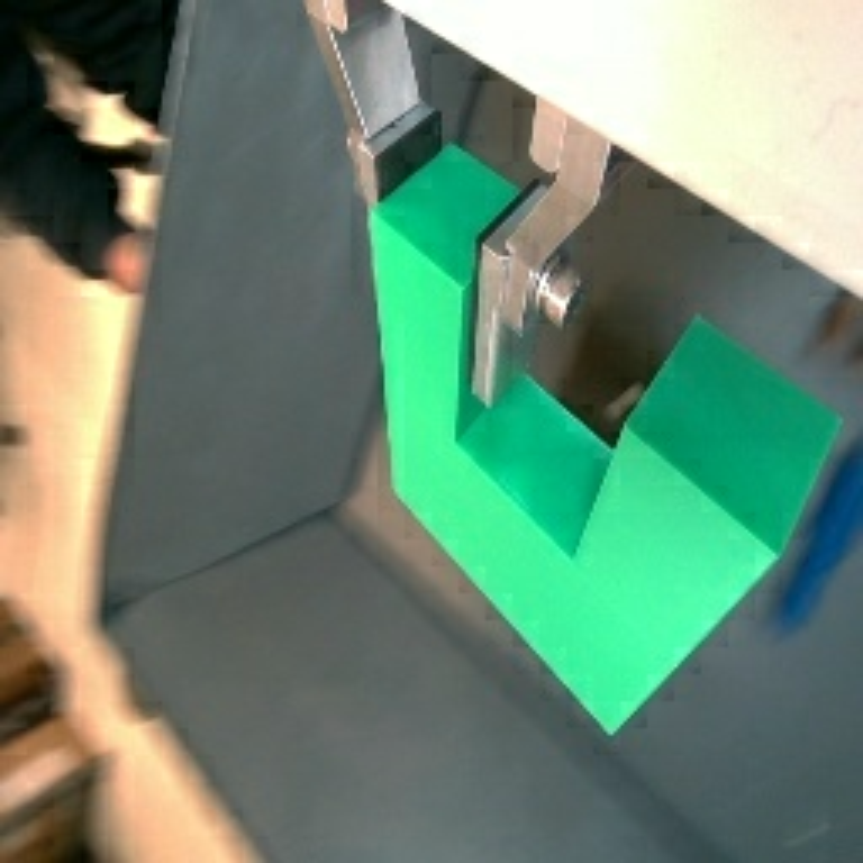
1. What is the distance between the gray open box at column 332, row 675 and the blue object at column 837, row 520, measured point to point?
38 cm
